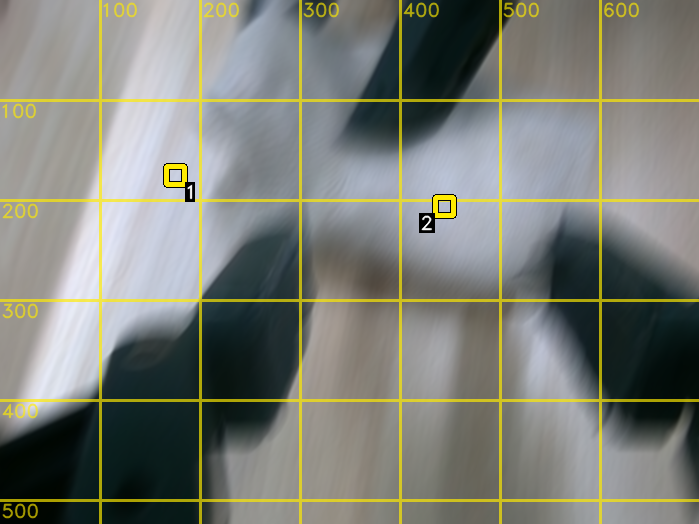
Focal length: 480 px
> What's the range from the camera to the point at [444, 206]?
0.10 m
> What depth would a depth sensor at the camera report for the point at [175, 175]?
0.14 m
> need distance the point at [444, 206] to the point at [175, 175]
0.08 m
